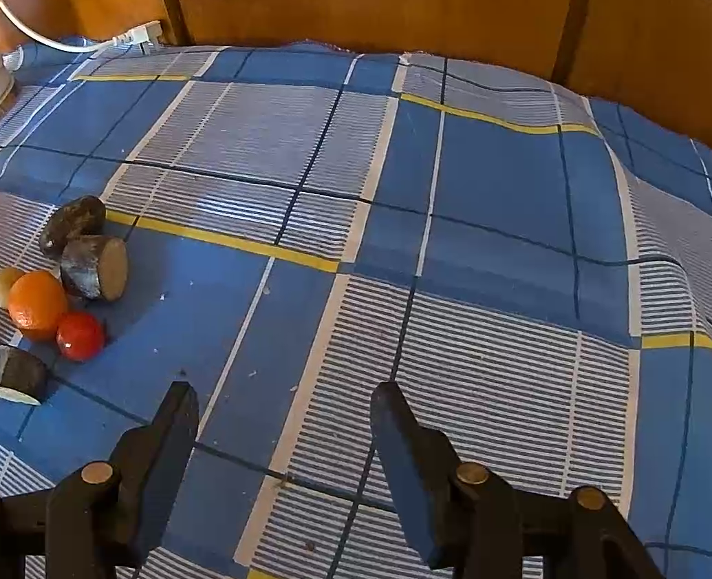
> I'm trying to figure out if the point at (x=639, y=161) or the point at (x=51, y=20) is closer to the camera. Which?
point at (x=639, y=161)
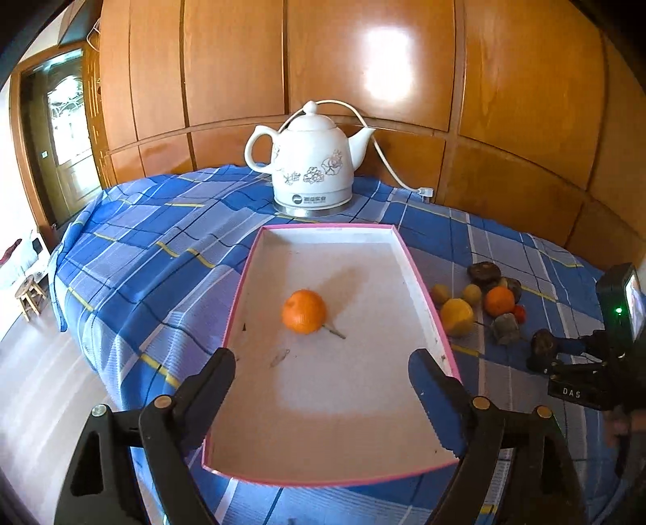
> I'm trying to figure out if the point at (x=420, y=337) or the point at (x=348, y=283) is closer to the camera. Which?
point at (x=420, y=337)
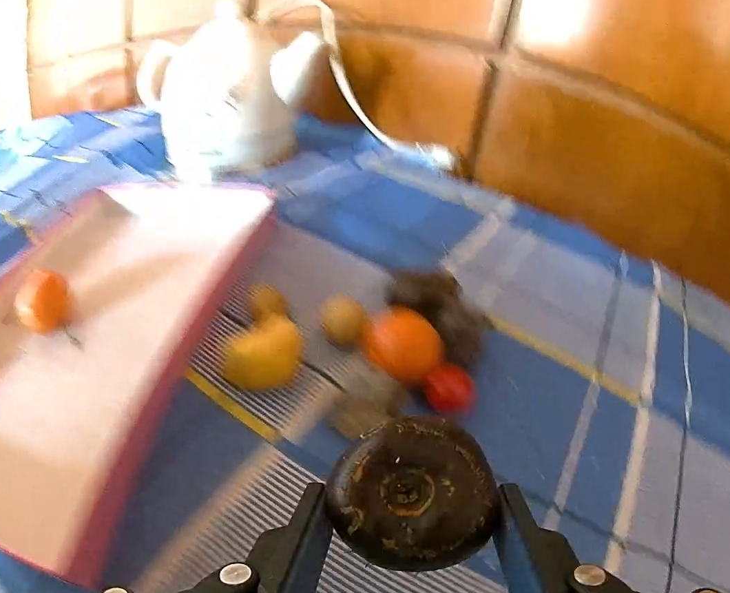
> I'm trying to figure out if the point at (x=56, y=257) or the point at (x=467, y=504) is closer to the camera. Which?
point at (x=467, y=504)
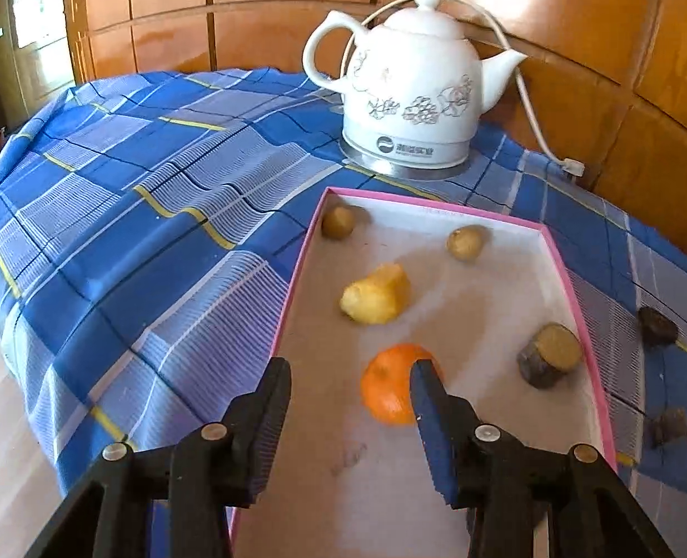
> I'm trying to figure out if the point at (x=371, y=87) or the point at (x=529, y=182) is closer to the camera. Which?
point at (x=371, y=87)
